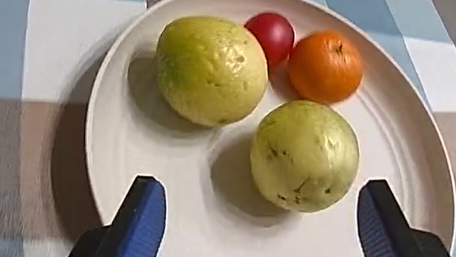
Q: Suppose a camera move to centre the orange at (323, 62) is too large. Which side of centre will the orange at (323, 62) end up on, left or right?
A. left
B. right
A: A.
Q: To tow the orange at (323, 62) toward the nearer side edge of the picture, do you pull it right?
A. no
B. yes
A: B.
